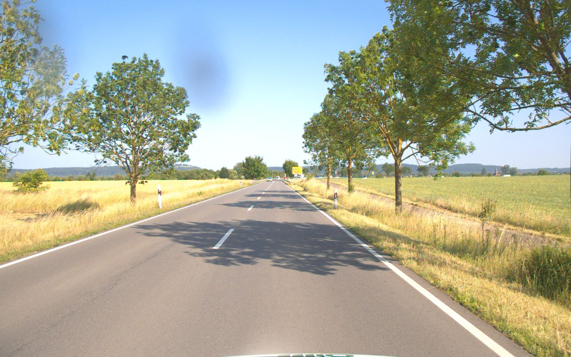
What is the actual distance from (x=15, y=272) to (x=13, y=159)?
501cm

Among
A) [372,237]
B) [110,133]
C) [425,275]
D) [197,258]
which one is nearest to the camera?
[425,275]

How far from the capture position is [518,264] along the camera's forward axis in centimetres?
917

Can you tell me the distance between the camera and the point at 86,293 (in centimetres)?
635

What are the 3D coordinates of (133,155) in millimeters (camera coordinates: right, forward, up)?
(-8869, 27099, 1082)

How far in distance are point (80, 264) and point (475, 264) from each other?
315 inches

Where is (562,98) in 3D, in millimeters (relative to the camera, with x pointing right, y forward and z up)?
(4729, 8351, 1279)

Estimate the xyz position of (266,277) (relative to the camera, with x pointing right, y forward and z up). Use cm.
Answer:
(-37, 744, -150)

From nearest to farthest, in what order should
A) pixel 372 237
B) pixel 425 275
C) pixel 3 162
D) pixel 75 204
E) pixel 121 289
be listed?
pixel 121 289 < pixel 425 275 < pixel 372 237 < pixel 3 162 < pixel 75 204

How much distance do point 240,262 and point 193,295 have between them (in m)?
2.37

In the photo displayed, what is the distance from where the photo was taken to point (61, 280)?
707 centimetres

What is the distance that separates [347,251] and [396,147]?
1270cm

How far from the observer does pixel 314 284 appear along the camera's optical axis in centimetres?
691

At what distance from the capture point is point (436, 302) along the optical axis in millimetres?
5915

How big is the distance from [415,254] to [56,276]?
6383mm

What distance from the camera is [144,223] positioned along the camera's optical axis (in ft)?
52.0

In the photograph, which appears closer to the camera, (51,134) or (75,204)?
(51,134)

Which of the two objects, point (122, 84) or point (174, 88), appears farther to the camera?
point (174, 88)

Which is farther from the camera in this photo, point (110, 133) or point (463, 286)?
point (110, 133)

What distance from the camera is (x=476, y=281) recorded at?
23.6 feet

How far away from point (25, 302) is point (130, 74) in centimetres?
2335

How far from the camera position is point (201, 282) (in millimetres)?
7011

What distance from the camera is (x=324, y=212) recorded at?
20.9 m
